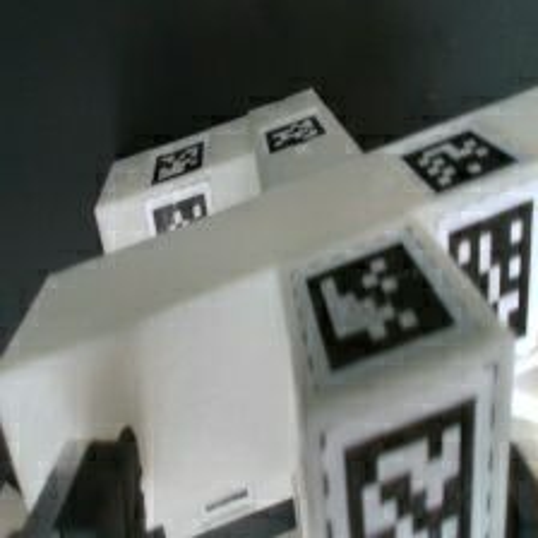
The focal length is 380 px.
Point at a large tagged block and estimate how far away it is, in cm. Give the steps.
Location: (404, 373)
Edges: (298, 392), (511, 373)
Apparent span = √((511 − 298)² + (392 − 373)²) = 214 px
True span ≈ 3.1 cm
Depth = focal length × true span ÷ apparent span = 380 × 3.1 ÷ 214 = 5.5 cm
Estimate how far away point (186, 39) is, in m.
0.162
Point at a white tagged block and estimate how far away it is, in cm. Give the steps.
Location: (296, 138)
Edges: (255, 151), (336, 122)
Apparent span = √((336 − 255)² + (151 − 122)²) = 86 px
True span ≈ 3.0 cm
Depth = focal length × true span ÷ apparent span = 380 × 3.0 ÷ 86 = 13.3 cm
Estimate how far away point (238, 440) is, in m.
0.087
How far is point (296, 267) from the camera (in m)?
0.078
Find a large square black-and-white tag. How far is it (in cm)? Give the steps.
Location: (464, 157)
Edges: (420, 174), (496, 145)
Apparent span = √((496 − 420)² + (174 − 145)²) = 81 px
True span ≈ 2.0 cm
Depth = focal length × true span ÷ apparent span = 380 × 2.0 ÷ 81 = 9.4 cm
